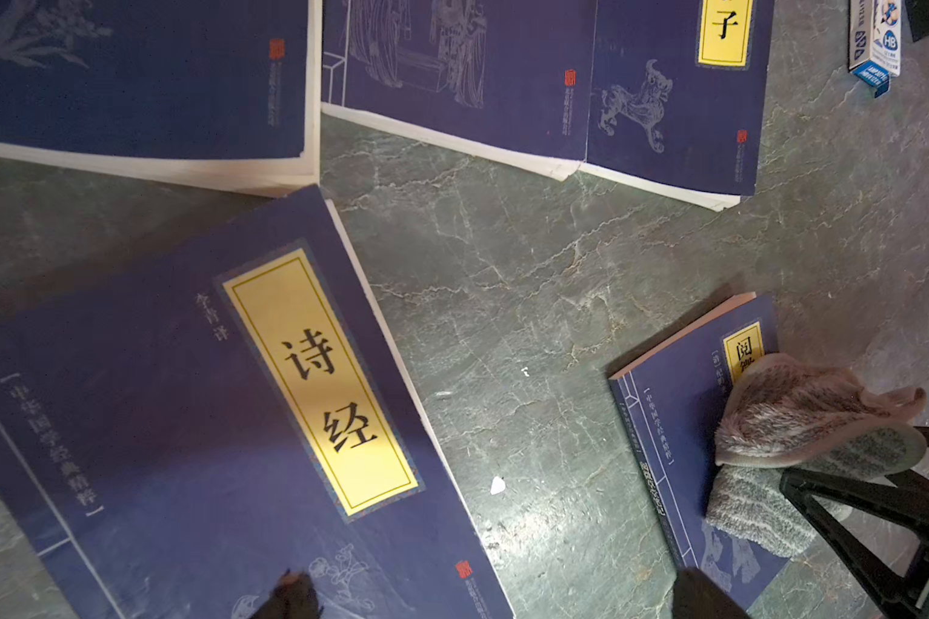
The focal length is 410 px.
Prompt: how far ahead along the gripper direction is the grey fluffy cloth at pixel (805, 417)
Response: 14.1 cm.

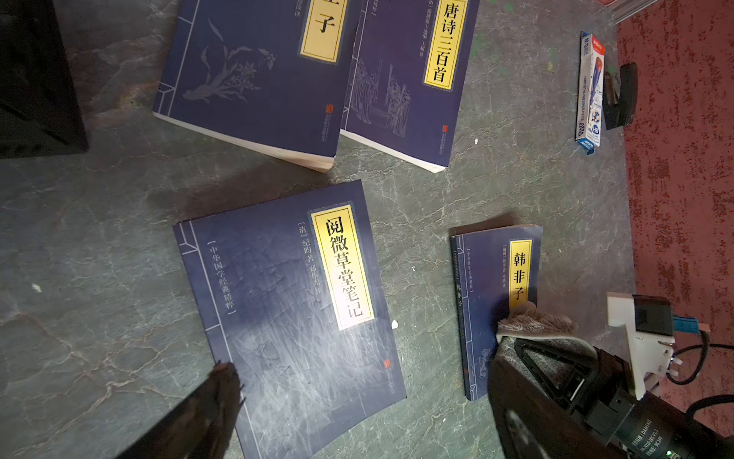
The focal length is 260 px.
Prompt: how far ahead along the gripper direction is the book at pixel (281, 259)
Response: 9.4 cm.

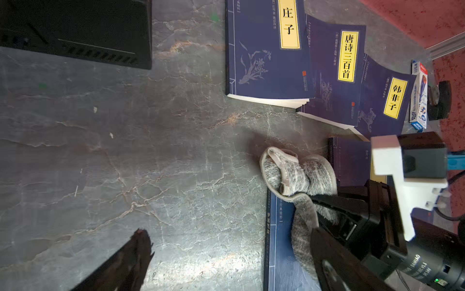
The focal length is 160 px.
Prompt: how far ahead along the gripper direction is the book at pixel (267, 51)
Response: 21.8 cm.

